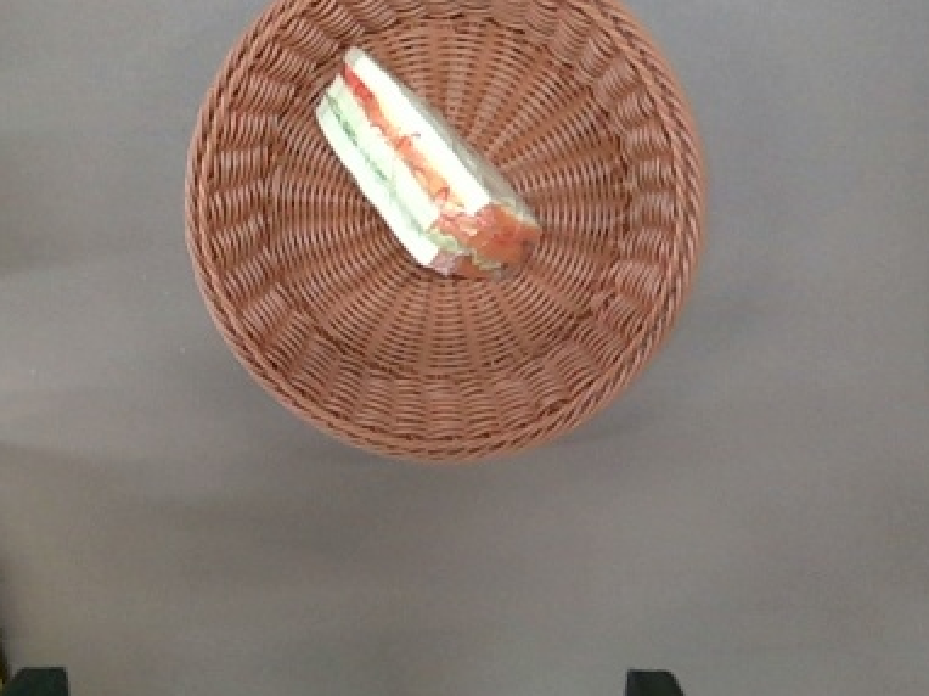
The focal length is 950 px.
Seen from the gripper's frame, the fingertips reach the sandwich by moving 15 mm to the right, 105 mm up and 332 mm forward.
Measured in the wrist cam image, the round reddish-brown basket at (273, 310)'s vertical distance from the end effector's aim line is 26 mm up.
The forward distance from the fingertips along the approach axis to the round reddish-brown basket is 431 mm.
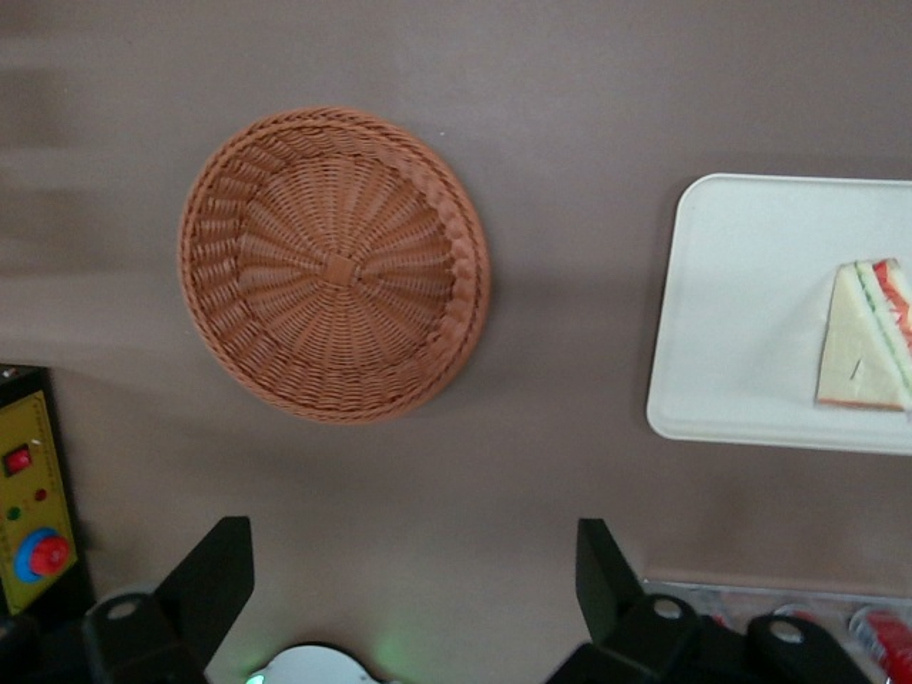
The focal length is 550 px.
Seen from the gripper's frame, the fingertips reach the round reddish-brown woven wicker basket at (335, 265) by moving 108 mm to the left, 70 mm up and 399 mm forward.
